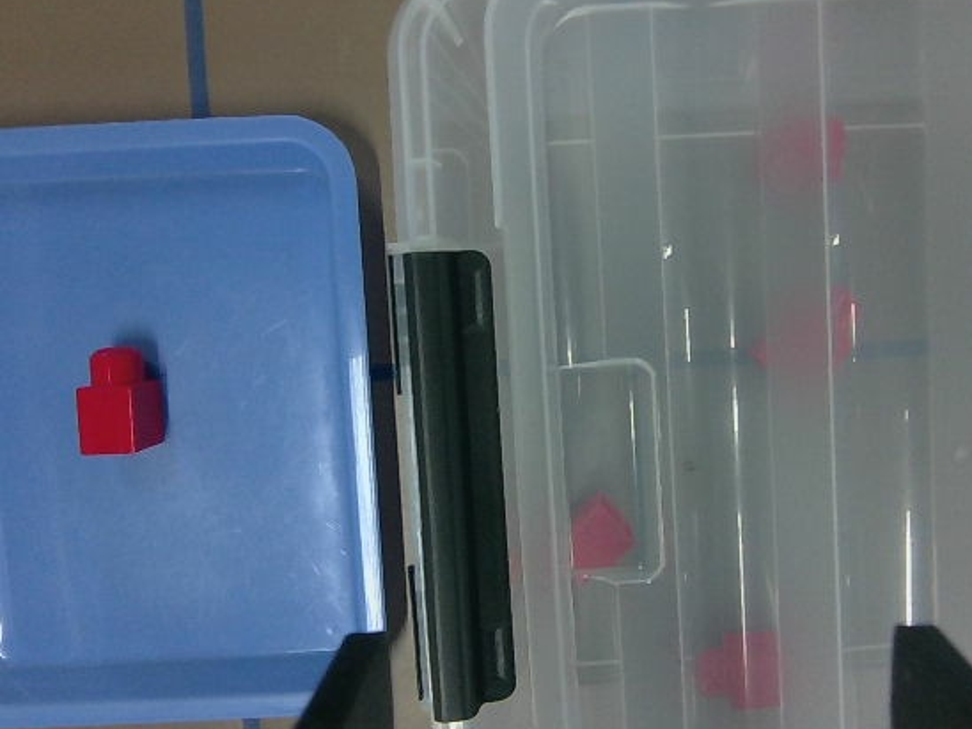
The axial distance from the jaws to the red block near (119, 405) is 284 millimetres.
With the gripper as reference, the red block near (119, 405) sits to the left.
